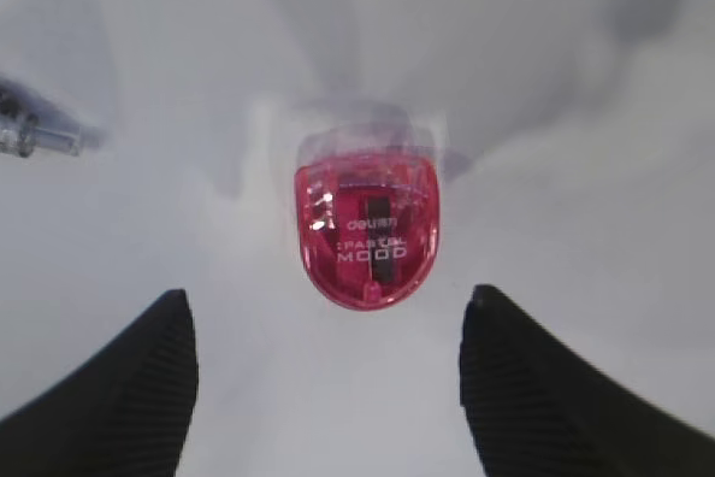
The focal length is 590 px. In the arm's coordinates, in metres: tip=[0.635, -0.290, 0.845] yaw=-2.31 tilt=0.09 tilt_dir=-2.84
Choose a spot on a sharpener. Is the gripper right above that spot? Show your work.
Sharpener: at (368, 230)
Spot straight below the gripper: (314, 229)
Gap right in the picture ≈ 0.013 m
Gap up in the picture ≈ 0.000 m
Picture right, in the arm's axes = (cos(yaw), sin(yaw)) = (cos(-2.31), sin(-2.31)) = (-0.674, -0.739)
Picture up, in the arm's axes = (-sin(yaw), cos(yaw)) = (0.739, -0.674)
Move = gap right × picture right + gap up × picture up = 0.013 × (-0.674, -0.739) + 0.000 × (0.739, -0.674) = (-0.009, -0.010) m
New position = tip + move = (0.635, -0.290) + (-0.009, -0.010) = (0.626, -0.300) m
Length of the move = √((-0.009)² + (-0.010)²) = 0.013 m
Lined up (within 0.02 m)? 0.013 < 0.02, so yes
